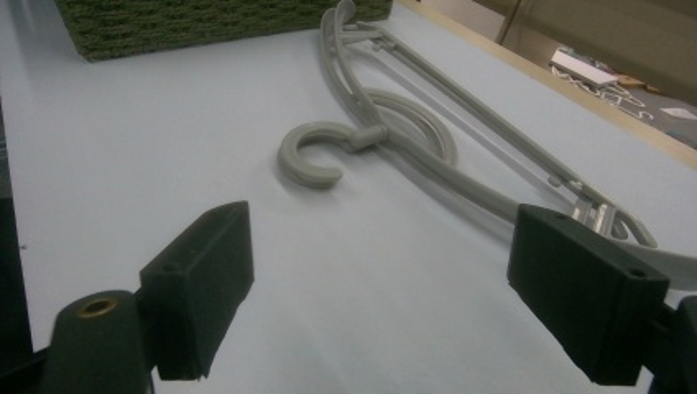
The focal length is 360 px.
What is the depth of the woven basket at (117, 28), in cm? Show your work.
True span ≈ 22.0 cm
Edges: (68, 30), (293, 30)
Apparent span = 293 − 68 = 225 px
Depth = focal length × true span / apparent span = 360 × 22.0 / 225 = 35.2 cm
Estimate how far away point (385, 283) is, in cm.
21.0
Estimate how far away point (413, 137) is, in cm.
31.2
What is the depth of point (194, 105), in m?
0.306
